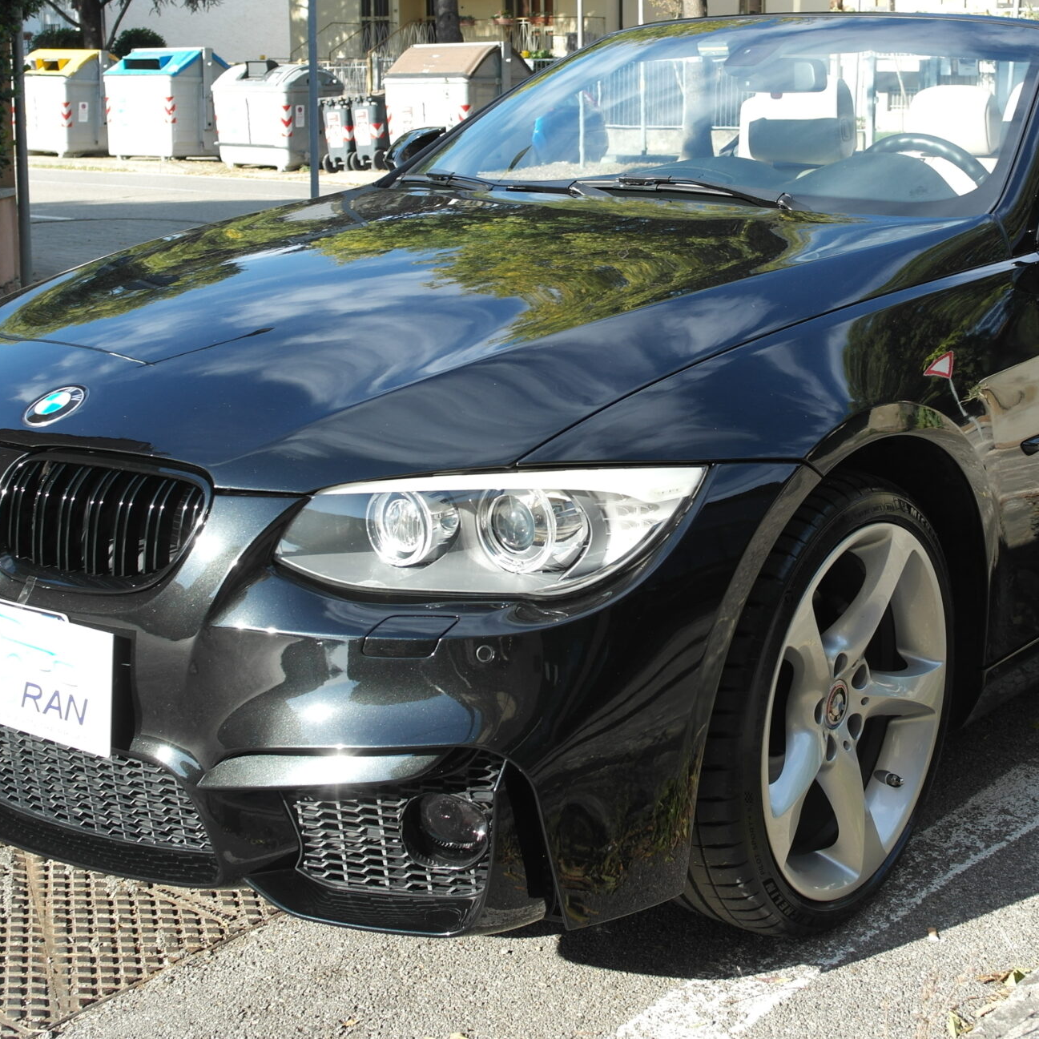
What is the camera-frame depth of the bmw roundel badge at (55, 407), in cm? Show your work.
Opposite edges: (25, 421), (85, 388)
True size across the line of sight ≈ 8.8 cm
Size in the image = √((85 - 25)² + (421 - 388)²) = 68 px
Focal length ≈ 1710 px
Distance = focal length · true size / size in the image = 1710 · 8.8 / 68 = 221.3 cm
